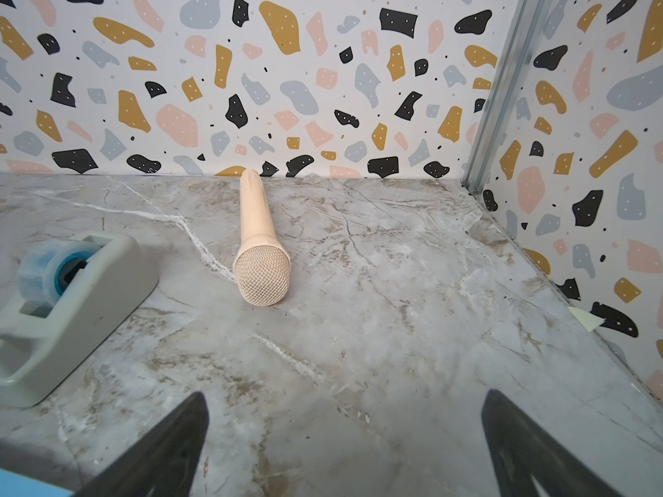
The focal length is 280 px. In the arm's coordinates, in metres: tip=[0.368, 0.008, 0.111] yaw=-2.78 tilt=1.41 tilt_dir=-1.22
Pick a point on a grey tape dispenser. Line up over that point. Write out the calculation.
Grey tape dispenser: pixel (53, 318)
Spot straight below the gripper: below the picture
Offset right in the picture ≈ -0.191 m
Offset up in the picture ≈ 0.080 m
Picture right, in the arm's axes = (cos(yaw), sin(yaw)) = (cos(-2.78), sin(-2.78)) = (-0.935, -0.354)
Picture up, in the arm's axes = (-sin(yaw), cos(yaw)) = (0.354, -0.935)
Move = offset right · picture right + offset up · picture up = -0.191 · (-0.935, -0.354) + 0.080 · (0.354, -0.935) = (0.207, -0.007) m
Target = tip + move = (0.368, 0.008) + (0.207, -0.007) = (0.575, 0.001) m
Distance to move = √(0.207² + (-0.007)²) = 0.207 m
Lined up to begin with (within 0.02 m)? 0.207 ≥ 0.02, so no
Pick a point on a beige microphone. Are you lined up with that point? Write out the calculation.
Beige microphone: pixel (258, 240)
Spot straight below the gripper: below the picture
Offset right in the picture ≈ -0.071 m
Offset up in the picture ≈ 0.152 m
Picture right, in the arm's axes = (cos(yaw), sin(yaw)) = (cos(-2.78), sin(-2.78)) = (-0.935, -0.354)
Picture up, in the arm's axes = (-sin(yaw), cos(yaw)) = (0.354, -0.935)
Move = offset right · picture right + offset up · picture up = -0.071 · (-0.935, -0.354) + 0.152 · (0.354, -0.935) = (0.120, -0.117) m
Target = tip + move = (0.368, 0.008) + (0.120, -0.117) = (0.488, -0.109) m
Distance to move = √(0.120² + (-0.117)²) = 0.168 m
Lined up (within 0.02 m)? 0.168 ≥ 0.02, so no
